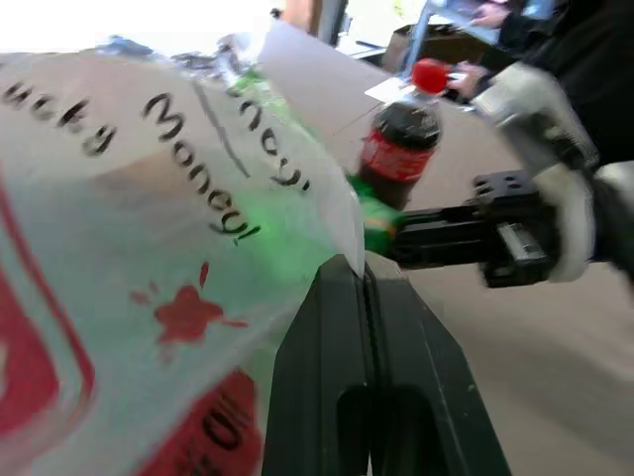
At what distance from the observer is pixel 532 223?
0.211 m

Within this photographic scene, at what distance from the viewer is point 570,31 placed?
0.847m

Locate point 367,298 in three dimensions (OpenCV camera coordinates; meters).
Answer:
(0.010, 0.011, 0.076)

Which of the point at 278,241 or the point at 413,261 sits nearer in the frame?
the point at 278,241

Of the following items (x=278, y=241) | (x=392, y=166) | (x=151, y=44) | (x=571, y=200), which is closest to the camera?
(x=278, y=241)

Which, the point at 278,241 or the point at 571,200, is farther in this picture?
the point at 571,200

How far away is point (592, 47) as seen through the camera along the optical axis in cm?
81.5

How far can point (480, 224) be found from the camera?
227 mm

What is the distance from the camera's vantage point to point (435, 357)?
6.4 cm

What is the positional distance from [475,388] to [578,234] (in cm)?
17.7

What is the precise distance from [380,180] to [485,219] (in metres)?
0.142

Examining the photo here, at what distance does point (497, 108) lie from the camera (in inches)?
7.97

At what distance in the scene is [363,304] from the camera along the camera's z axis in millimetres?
75

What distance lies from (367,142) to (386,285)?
11.50 inches

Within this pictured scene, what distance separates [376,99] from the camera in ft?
1.944

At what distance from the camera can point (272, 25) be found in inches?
27.56

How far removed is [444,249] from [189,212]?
0.541 ft

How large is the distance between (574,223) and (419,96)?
0.161 metres

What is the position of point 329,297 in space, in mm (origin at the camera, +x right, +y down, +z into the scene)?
(2, 11, 74)

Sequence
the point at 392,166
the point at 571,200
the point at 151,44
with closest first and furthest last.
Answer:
the point at 571,200 → the point at 392,166 → the point at 151,44

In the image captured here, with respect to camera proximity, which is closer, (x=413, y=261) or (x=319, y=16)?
(x=413, y=261)

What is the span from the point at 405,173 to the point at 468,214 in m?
0.116

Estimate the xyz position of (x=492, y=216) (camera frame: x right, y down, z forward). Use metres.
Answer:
(0.097, -0.013, 0.216)
